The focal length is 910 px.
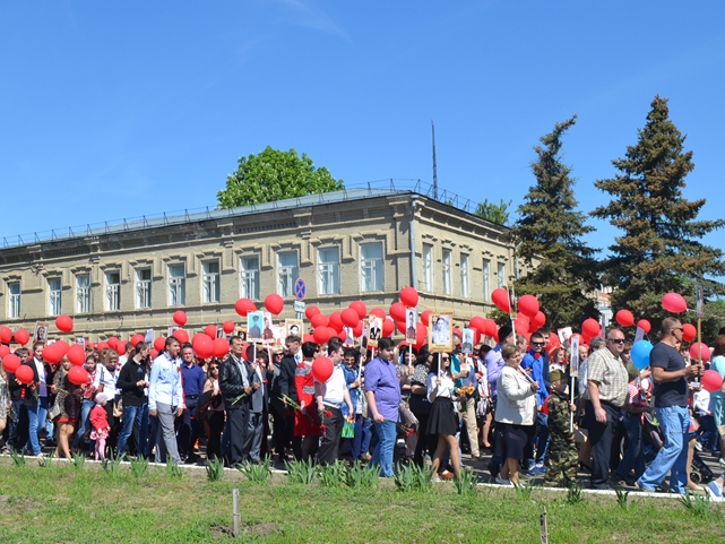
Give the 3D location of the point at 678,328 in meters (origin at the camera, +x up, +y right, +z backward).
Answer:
(-0.63, 3.50, -10.47)

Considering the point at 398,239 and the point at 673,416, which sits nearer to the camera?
the point at 673,416

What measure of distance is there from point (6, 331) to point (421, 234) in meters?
23.1

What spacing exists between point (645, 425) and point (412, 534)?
4.28m

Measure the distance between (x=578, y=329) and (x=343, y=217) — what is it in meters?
12.5

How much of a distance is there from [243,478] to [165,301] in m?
36.7

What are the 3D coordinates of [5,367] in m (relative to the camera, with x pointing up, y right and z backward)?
(-1.66, -6.23, -15.40)

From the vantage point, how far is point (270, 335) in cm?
1794

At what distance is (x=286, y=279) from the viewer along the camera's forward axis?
43.6 metres

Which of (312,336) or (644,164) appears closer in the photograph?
(312,336)

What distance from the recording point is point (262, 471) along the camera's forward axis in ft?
35.4

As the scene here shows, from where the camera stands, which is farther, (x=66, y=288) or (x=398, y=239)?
(x=66, y=288)

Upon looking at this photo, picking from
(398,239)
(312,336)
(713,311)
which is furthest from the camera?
(713,311)

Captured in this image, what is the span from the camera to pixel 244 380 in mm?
13088

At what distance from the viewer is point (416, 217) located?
40.6 m

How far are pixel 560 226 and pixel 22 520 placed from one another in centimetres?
3779

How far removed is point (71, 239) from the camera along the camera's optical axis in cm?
4996

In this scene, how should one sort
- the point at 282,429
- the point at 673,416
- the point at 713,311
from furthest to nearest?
the point at 713,311 → the point at 282,429 → the point at 673,416

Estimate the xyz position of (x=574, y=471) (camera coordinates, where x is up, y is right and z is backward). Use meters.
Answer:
(-2.24, 2.37, -10.44)

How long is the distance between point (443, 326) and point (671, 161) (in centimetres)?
2891

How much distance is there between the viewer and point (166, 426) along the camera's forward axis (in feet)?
43.7

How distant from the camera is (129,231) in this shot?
157 feet

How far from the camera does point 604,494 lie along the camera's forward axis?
9.58m
